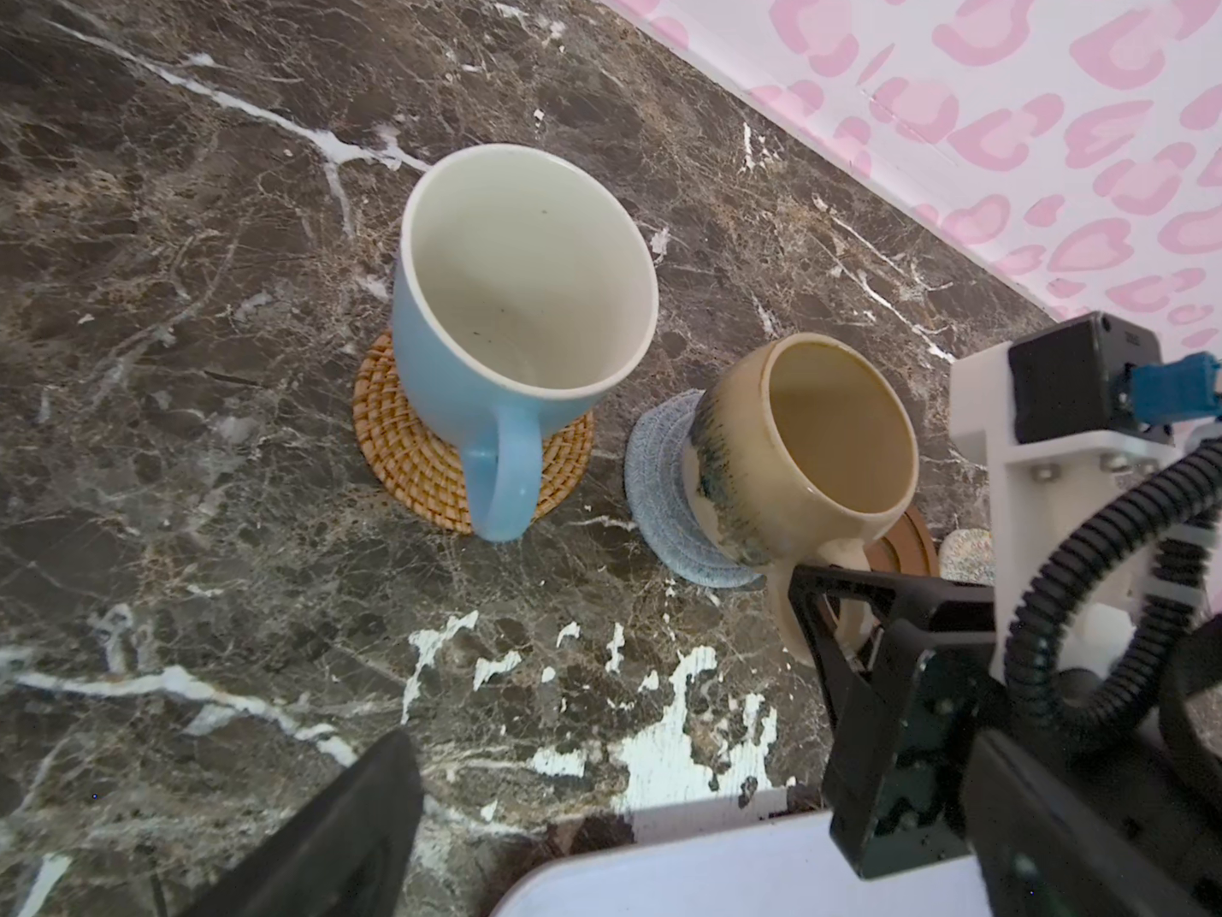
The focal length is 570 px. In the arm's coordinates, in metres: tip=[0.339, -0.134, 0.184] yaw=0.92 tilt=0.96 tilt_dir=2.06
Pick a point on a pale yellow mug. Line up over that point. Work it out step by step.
Pale yellow mug: at (757, 485)
Going straight down, the gripper lands at: (459, 716)
Gap right in the image ≈ 0.087 m
Gap up in the image ≈ 0.081 m
Image right, in the arm's axes = (cos(yaw), sin(yaw)) = (cos(0.92), sin(0.92)) = (0.606, 0.796)
Image up, in the arm's axes = (-sin(yaw), cos(yaw)) = (-0.796, 0.606)
Move = gap right × image right + gap up × image up = 0.087 × (0.606, 0.796) + 0.081 × (-0.796, 0.606) = (-0.012, 0.118) m
New position = tip + move = (0.339, -0.134) + (-0.012, 0.118) = (0.327, -0.016) m
Distance to move = √((-0.012)² + 0.118²) = 0.119 m
Lined up before the move (within 0.02 m)? 0.119 ≥ 0.02, so no
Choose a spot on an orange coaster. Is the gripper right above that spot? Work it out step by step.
Orange coaster: at (415, 464)
Going straight down, the gripper lands at: (459, 716)
Gap right in the image ≈ -0.032 m
Gap up in the image ≈ 0.094 m
Image right, in the arm's axes = (cos(yaw), sin(yaw)) = (cos(0.92), sin(0.92)) = (0.606, 0.796)
Image up, in the arm's axes = (-sin(yaw), cos(yaw)) = (-0.796, 0.606)
Move = gap right × image right + gap up × image up = -0.032 × (0.606, 0.796) + 0.094 × (-0.796, 0.606) = (-0.094, 0.031) m
New position = tip + move = (0.339, -0.134) + (-0.094, 0.031) = (0.245, -0.103) m
Distance to move = √((-0.094)² + 0.031²) = 0.099 m
Lined up (within 0.02 m)? 0.099 ≥ 0.02, so no
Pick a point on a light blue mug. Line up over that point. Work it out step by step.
Light blue mug: at (506, 217)
Going straight down, the gripper lands at: (459, 716)
Gap right in the image ≈ -0.022 m (as if seen from straight overhead; perspective puts the point's pixel right of the landing spot)
Gap up in the image ≈ 0.161 m
Image right, in the arm's axes = (cos(yaw), sin(yaw)) = (cos(0.92), sin(0.92)) = (0.606, 0.796)
Image up, in the arm's axes = (-sin(yaw), cos(yaw)) = (-0.796, 0.606)
Move = gap right × image right + gap up × image up = -0.022 × (0.606, 0.796) + 0.161 × (-0.796, 0.606) = (-0.141, 0.080) m
New position = tip + move = (0.339, -0.134) + (-0.141, 0.080) = (0.198, -0.054) m
Distance to move = √((-0.141)² + 0.080²) = 0.162 m
Lined up before the move (within 0.02 m)? 0.162 ≥ 0.02, so no
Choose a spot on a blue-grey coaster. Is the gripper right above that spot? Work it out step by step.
Blue-grey coaster: at (654, 492)
Going straight down, the gripper lands at: (459, 716)
Gap right in the image ≈ 0.081 m
Gap up in the image ≈ 0.097 m
Image right, in the arm's axes = (cos(yaw), sin(yaw)) = (cos(0.92), sin(0.92)) = (0.606, 0.796)
Image up, in the arm's axes = (-sin(yaw), cos(yaw)) = (-0.796, 0.606)
Move = gap right × image right + gap up × image up = 0.081 × (0.606, 0.796) + 0.097 × (-0.796, 0.606) = (-0.028, 0.123) m
New position = tip + move = (0.339, -0.134) + (-0.028, 0.123) = (0.311, -0.011) m
Distance to move = √((-0.028)² + 0.123²) = 0.126 m
Lined up (within 0.02 m)? 0.126 ≥ 0.02, so no
